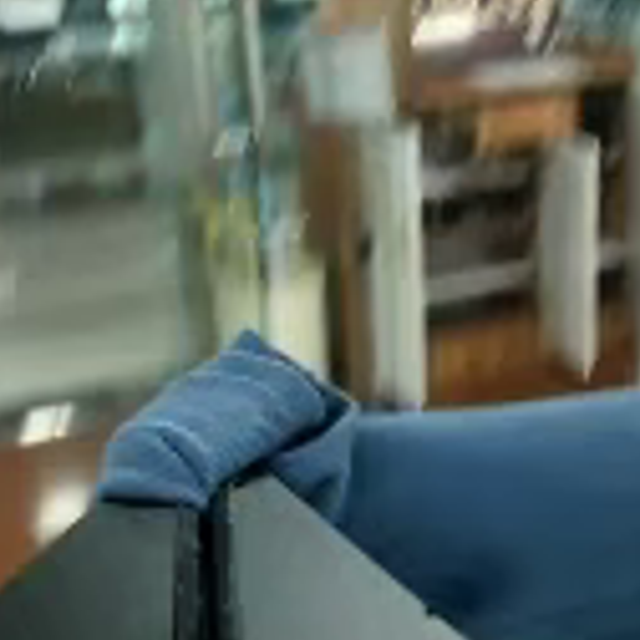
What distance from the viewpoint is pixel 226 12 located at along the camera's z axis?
1.952 metres

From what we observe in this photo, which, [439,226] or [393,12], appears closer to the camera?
[393,12]

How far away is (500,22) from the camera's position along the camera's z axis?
7.114ft

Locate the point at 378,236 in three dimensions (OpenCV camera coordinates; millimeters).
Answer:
(93, -134, 1964)

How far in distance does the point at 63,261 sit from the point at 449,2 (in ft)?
2.639

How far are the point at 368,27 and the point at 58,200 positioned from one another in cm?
57.8

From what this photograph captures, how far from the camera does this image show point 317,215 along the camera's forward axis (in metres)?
1.971

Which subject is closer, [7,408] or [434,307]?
[7,408]

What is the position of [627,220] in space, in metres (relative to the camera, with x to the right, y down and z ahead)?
(0.551, -0.179, 2.244)

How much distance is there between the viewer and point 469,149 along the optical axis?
2.147 metres

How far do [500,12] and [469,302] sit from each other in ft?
1.728

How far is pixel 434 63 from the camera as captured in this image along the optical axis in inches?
83.50

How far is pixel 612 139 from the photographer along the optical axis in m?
2.218

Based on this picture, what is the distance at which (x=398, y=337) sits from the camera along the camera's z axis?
2011 millimetres

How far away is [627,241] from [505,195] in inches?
9.11

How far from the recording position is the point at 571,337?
2247 millimetres

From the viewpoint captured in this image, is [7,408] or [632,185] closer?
[7,408]

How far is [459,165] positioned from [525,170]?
13.3 cm

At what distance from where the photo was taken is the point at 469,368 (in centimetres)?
225.6

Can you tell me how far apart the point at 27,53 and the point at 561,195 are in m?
0.952

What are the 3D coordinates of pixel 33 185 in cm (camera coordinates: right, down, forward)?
(-47.0, -22.1, 197.1)
